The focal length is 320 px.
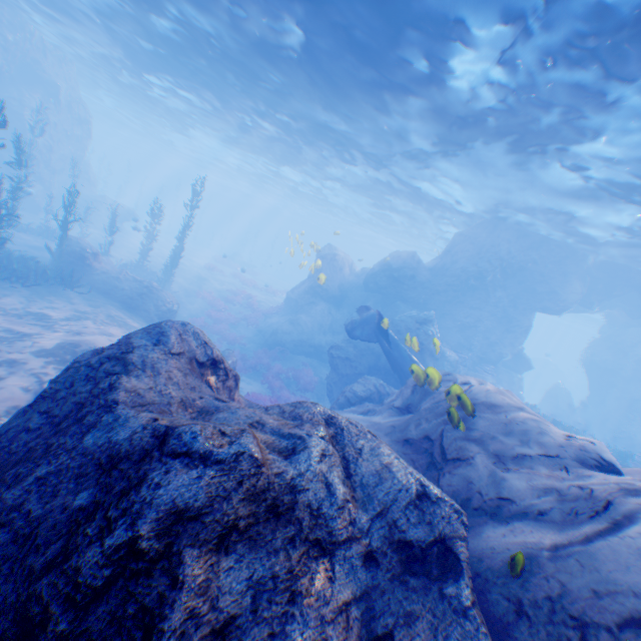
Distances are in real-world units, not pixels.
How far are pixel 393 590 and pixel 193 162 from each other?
218 feet

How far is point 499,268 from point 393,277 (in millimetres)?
7257

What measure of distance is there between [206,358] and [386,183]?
2338 centimetres

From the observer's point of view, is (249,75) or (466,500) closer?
(466,500)

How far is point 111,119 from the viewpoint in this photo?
47688 millimetres

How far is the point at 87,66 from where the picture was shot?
26.4 metres

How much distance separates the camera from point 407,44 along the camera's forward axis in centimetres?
1011

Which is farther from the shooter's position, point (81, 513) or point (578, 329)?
point (578, 329)

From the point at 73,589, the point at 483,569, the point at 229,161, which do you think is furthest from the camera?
the point at 229,161

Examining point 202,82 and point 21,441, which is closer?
point 21,441

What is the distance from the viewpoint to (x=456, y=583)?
3.31 metres

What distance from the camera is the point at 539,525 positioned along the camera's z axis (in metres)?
4.14

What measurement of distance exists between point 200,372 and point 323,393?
1454cm

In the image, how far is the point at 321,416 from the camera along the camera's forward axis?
435 centimetres

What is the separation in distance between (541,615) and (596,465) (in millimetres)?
2979

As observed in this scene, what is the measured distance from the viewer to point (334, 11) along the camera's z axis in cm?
1001

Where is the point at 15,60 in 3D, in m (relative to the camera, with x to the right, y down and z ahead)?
(-21.20, -18.07, 22.28)

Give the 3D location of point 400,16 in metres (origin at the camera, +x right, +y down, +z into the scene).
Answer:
(2.28, -8.72, 9.20)

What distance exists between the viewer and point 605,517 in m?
3.74

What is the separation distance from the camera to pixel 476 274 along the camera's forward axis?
22.2 m

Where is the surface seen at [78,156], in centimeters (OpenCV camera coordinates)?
(-2236, -1514, 2962)

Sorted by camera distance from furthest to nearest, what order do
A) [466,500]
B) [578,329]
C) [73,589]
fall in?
[578,329] > [466,500] > [73,589]

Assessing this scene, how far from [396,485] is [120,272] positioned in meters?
18.2
